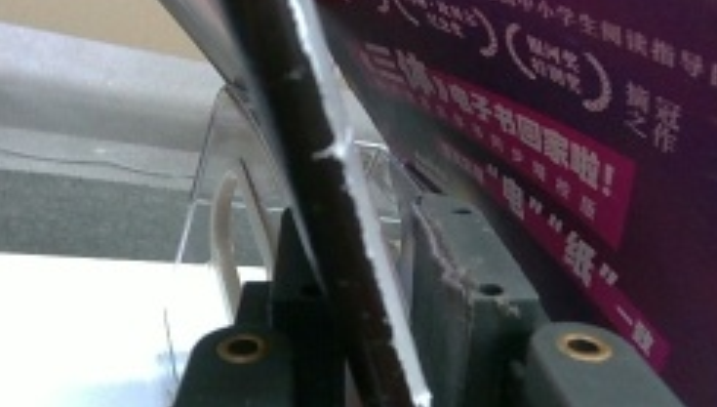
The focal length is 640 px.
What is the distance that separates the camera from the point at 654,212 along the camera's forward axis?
0.119m

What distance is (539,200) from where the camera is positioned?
14.1cm

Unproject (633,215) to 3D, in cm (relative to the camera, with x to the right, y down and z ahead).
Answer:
(4.7, 0.2, 11.1)

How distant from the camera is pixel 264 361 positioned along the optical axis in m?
0.069

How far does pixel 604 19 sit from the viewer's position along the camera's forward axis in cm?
10.5

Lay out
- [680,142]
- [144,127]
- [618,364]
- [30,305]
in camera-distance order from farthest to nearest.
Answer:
[144,127] → [30,305] → [680,142] → [618,364]

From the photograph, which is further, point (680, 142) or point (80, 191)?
point (80, 191)

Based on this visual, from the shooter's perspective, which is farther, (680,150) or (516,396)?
(680,150)

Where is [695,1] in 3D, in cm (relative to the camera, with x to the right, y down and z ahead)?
(4.1, -2.5, 8.0)

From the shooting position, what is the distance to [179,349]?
0.309 metres

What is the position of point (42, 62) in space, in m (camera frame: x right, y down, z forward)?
(-0.981, -0.436, 1.911)

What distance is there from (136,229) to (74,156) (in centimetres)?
31.4

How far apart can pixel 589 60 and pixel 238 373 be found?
0.068 m

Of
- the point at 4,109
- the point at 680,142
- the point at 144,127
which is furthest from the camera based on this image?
the point at 144,127

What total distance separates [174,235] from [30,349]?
3.963 feet

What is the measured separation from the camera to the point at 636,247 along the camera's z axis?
11.4 centimetres

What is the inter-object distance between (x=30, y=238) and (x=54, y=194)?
0.174 m

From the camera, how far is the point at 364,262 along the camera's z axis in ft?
0.216

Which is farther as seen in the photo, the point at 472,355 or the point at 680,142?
the point at 680,142

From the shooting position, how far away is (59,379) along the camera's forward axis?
0.897ft

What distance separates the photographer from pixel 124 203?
1.491 meters

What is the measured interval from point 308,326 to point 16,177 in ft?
5.102

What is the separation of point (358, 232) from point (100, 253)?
1376mm
